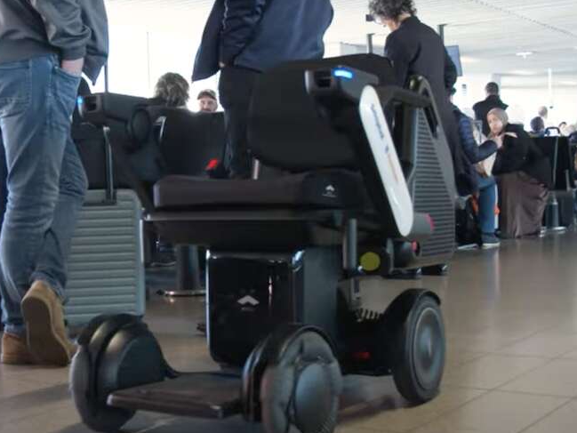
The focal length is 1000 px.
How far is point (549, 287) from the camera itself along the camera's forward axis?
4800 mm

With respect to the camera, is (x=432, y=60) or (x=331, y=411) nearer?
(x=331, y=411)

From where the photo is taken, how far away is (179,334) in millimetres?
3416

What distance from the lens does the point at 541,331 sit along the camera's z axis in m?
3.41

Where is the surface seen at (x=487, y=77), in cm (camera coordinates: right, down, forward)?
(549, -385, 2873)

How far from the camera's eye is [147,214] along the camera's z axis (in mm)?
2422

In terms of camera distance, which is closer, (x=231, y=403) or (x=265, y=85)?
(x=231, y=403)

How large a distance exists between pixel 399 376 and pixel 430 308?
0.72 feet

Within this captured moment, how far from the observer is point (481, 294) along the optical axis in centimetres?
456

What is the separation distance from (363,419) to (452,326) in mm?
1495

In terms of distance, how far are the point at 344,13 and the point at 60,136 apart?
14036 millimetres

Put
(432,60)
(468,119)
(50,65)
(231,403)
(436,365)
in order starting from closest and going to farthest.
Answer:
(231,403) < (436,365) < (50,65) < (432,60) < (468,119)

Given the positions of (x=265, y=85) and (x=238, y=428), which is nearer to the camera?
(x=238, y=428)

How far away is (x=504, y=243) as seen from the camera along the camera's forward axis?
8303mm

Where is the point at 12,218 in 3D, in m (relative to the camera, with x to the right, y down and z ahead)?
(-0.78, 0.00, 2.76)

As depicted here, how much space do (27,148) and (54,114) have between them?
127 millimetres

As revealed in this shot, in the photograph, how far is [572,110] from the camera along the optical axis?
37.1 meters

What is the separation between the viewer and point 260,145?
8.01 feet

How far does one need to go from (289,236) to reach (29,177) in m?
0.97

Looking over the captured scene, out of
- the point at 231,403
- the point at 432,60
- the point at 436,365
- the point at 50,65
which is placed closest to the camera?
the point at 231,403

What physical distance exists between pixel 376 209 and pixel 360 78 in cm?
31

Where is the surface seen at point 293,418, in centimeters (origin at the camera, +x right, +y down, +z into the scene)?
(1, 35, 174)

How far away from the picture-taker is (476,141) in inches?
322
